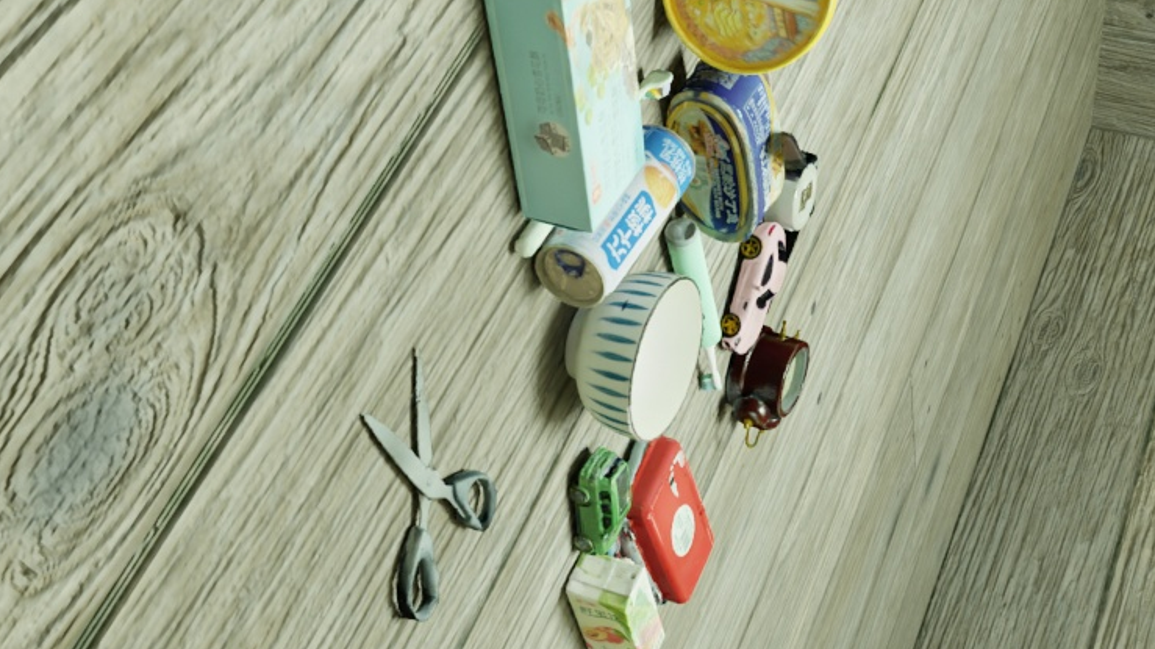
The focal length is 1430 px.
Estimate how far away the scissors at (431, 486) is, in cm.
82.5
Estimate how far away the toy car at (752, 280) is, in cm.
127.7
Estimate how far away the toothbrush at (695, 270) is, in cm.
116.5
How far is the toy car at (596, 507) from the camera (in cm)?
105.6
